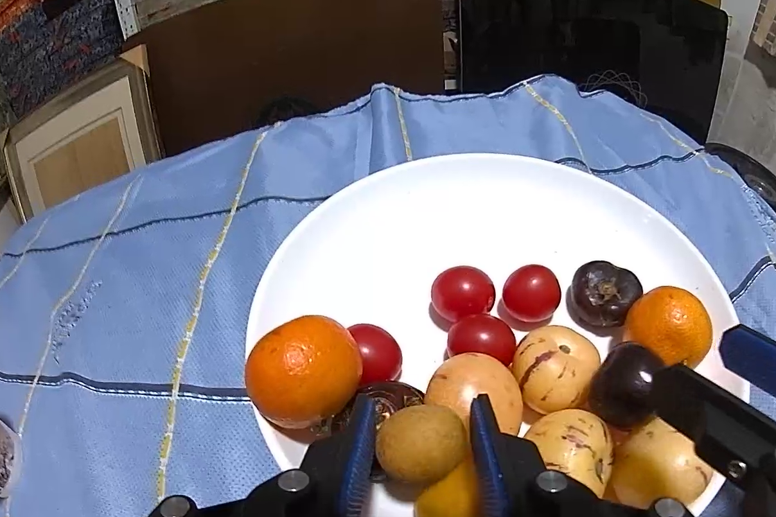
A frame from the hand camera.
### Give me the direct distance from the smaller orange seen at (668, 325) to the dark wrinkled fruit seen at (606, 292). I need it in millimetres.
approx. 44 millimetres

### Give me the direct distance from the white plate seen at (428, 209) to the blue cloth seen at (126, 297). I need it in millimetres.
approx. 234 millimetres

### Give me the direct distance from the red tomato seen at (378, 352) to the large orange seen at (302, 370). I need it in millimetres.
approx. 45 millimetres

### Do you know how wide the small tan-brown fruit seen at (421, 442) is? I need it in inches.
approx. 1.2 inches

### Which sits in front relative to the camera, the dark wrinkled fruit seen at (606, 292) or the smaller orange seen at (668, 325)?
the smaller orange

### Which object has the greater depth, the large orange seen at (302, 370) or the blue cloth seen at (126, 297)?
the blue cloth

